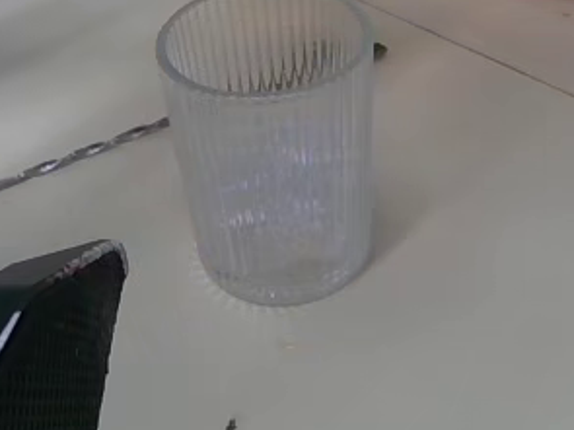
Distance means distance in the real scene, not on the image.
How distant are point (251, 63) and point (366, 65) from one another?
0.06 m

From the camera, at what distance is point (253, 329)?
275 millimetres

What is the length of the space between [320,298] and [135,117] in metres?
0.14

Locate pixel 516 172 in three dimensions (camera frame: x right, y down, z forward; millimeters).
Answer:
(99, -19, 325)

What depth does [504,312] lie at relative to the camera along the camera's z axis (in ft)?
0.90

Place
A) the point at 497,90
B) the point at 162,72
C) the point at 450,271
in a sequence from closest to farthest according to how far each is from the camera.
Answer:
the point at 162,72 < the point at 450,271 < the point at 497,90

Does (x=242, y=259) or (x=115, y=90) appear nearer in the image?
(x=242, y=259)

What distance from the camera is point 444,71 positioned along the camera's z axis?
381mm

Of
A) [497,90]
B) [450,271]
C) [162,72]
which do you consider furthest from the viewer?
[497,90]

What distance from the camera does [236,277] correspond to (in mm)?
280

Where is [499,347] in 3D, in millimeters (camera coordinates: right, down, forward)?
(73, 46, 262)

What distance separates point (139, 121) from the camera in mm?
362

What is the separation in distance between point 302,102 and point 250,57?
0.185ft

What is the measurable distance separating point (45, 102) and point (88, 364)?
31.3cm

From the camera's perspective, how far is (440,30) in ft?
1.34

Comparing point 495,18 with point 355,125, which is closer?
point 355,125

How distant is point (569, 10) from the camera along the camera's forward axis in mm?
414

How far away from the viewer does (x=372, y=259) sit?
0.29m

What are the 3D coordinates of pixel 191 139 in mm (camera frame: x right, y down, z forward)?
(-30, -24, 245)

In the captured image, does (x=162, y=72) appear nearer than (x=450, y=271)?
Yes

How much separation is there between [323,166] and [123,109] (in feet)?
0.53

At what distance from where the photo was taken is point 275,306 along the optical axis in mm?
282
